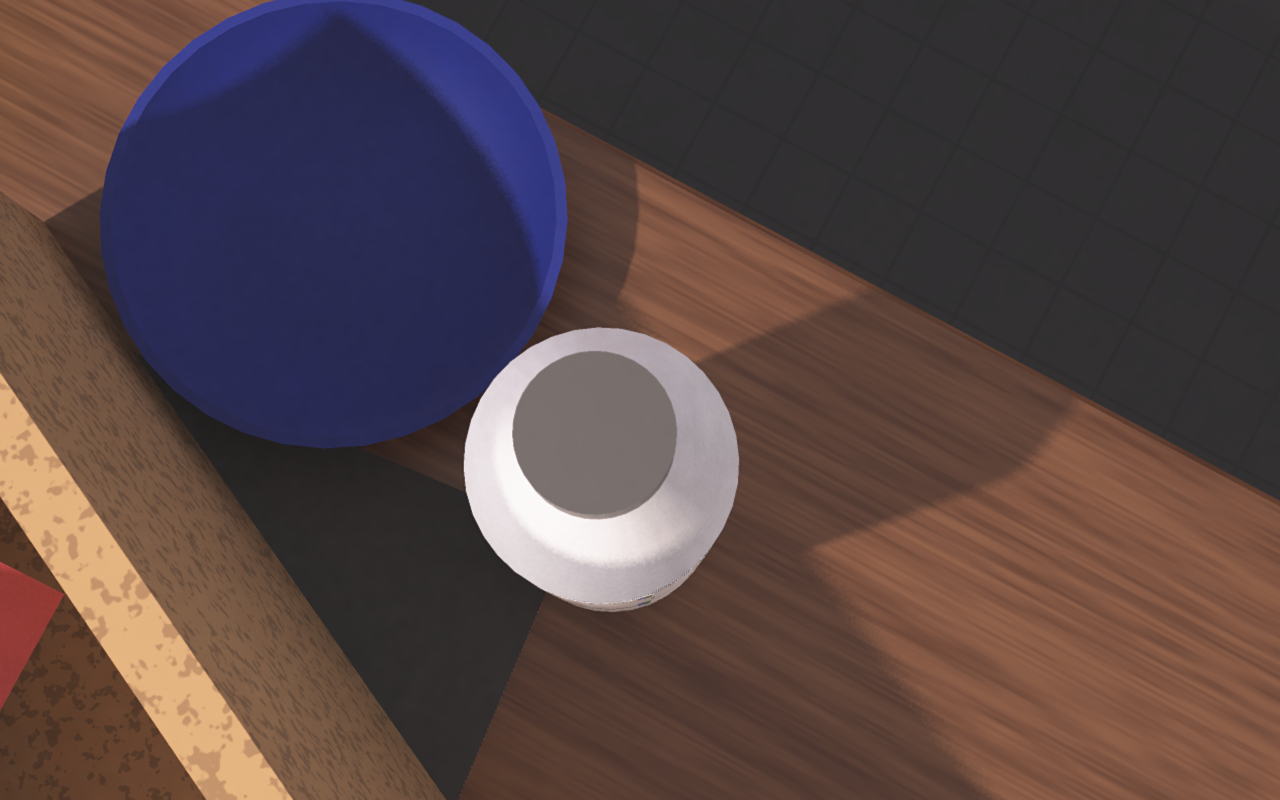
sensor-to-bottle near (602, 467) distance:
32.6 cm
point (402, 188) z distance from camera:
52.1 cm
depth reading for point (741, 430):
51.7 cm
farther of point (624, 338) and the bowl near (333, 220):
the bowl near (333, 220)
direct distance point (323, 449)–the bottle near (602, 467):
20.6 cm
point (750, 326) depth estimate:
52.1 cm
depth at point (920, 526):
51.3 cm
